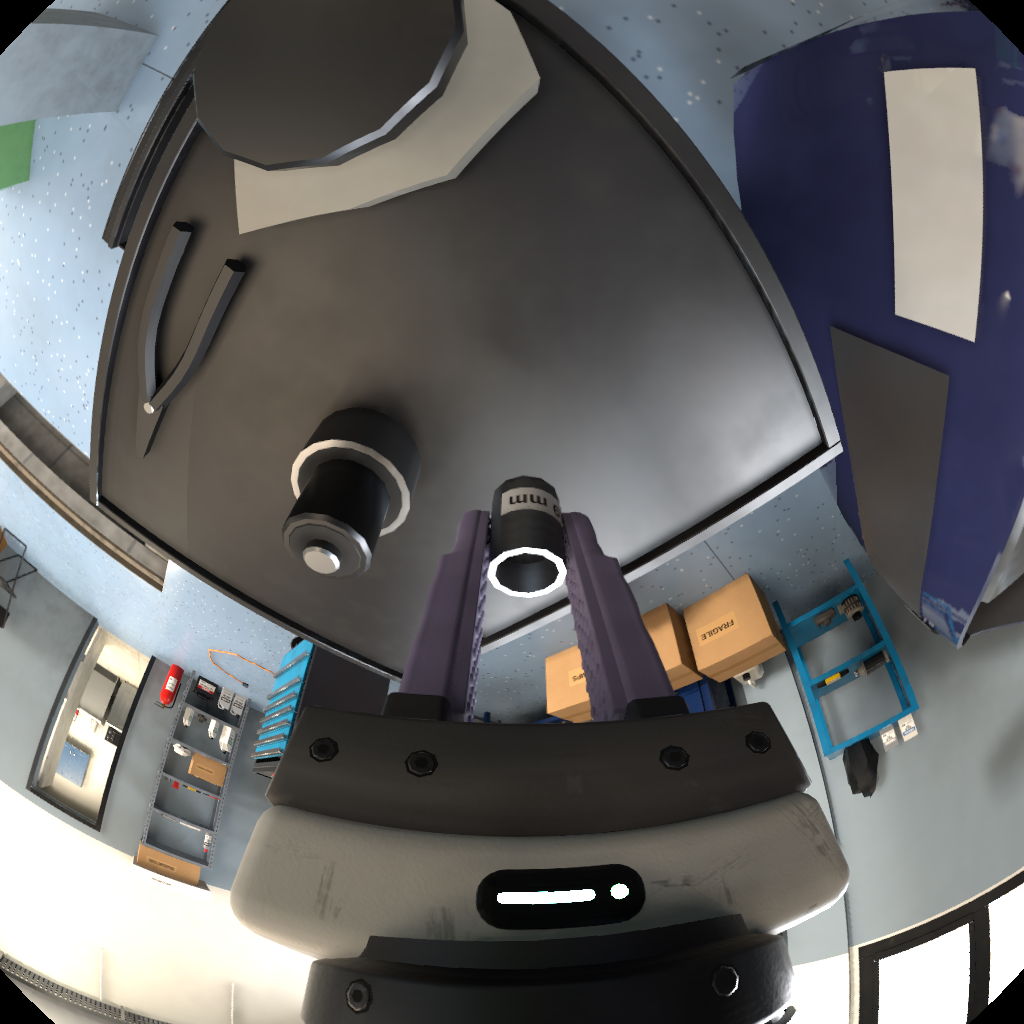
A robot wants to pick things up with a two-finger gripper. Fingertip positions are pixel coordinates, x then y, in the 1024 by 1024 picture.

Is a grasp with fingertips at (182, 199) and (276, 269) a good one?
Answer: No

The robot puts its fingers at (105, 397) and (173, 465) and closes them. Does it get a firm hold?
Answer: No

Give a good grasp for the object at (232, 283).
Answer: [[134, 339], [203, 393]]

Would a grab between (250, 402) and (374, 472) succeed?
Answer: No

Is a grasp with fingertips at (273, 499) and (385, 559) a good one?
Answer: Yes

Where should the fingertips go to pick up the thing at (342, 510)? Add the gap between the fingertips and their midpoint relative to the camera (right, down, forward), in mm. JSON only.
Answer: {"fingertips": [[283, 478], [399, 540]], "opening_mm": 69, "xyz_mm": [-86, -1, 198]}

